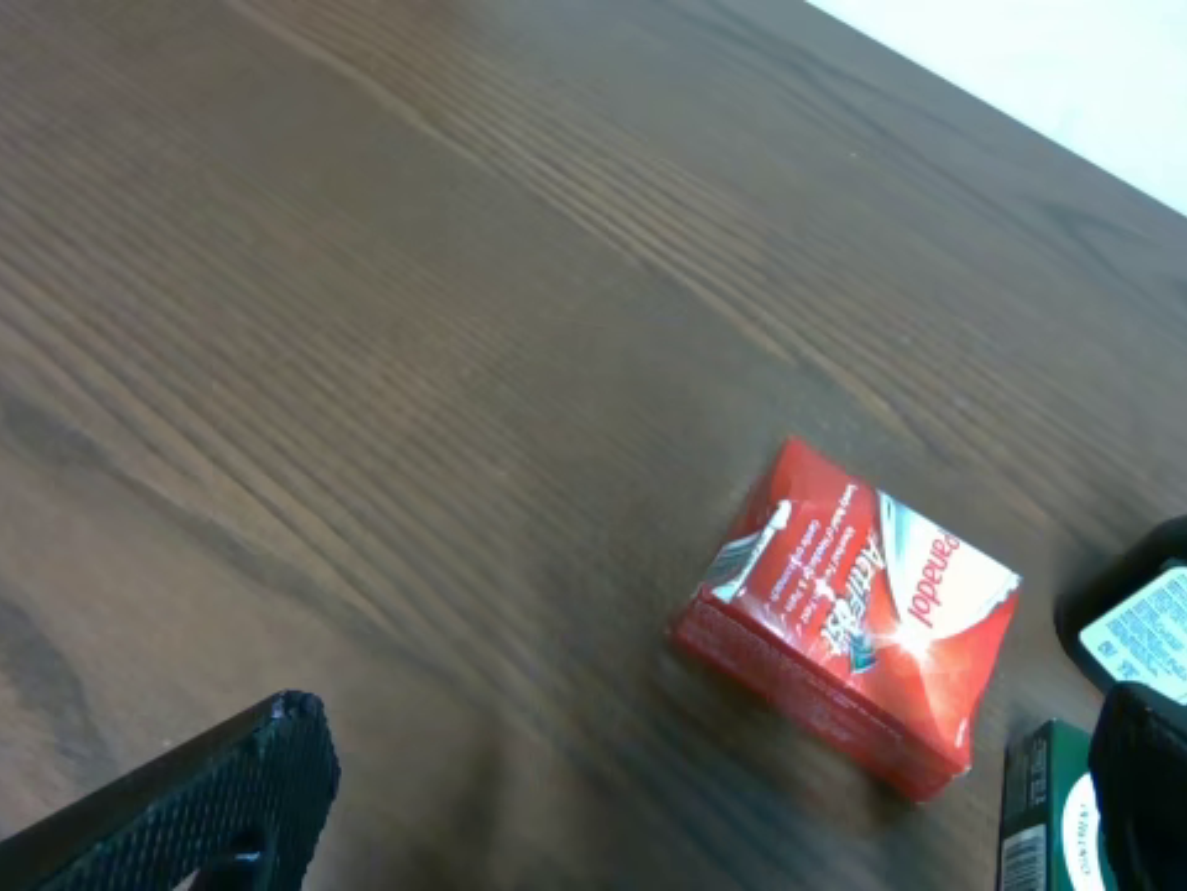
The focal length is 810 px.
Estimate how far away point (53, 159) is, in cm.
28.0
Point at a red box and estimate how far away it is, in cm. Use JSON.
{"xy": [849, 607], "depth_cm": 22.0}
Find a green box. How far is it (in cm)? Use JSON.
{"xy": [1052, 842], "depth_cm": 20.4}
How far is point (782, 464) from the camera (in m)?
0.249
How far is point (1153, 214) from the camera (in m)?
0.516
